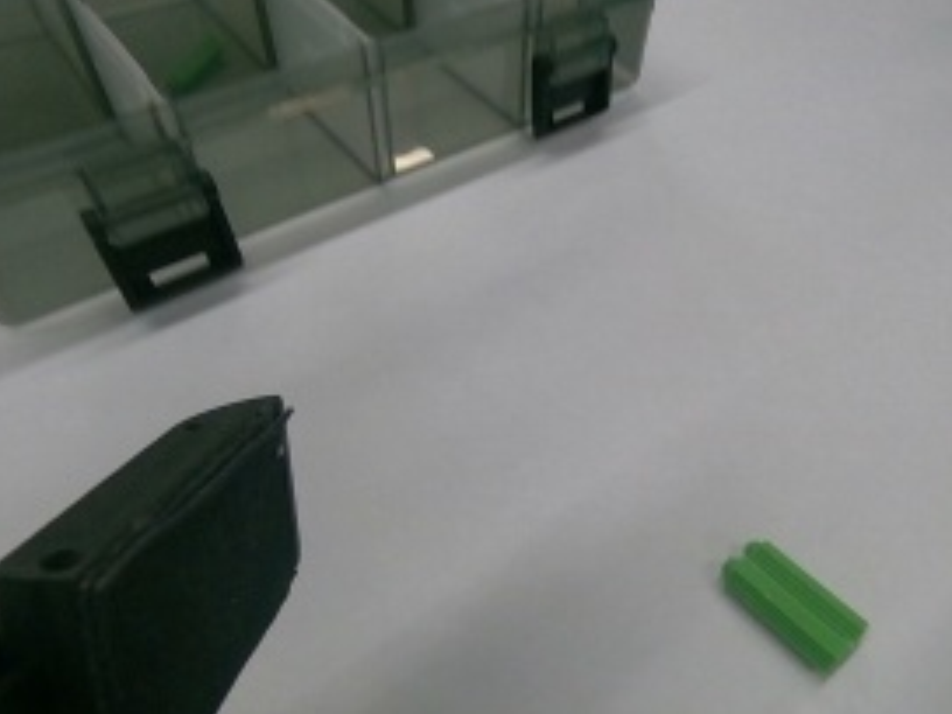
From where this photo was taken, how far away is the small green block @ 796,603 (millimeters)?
142 mm.
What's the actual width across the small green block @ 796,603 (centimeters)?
1.2 cm.
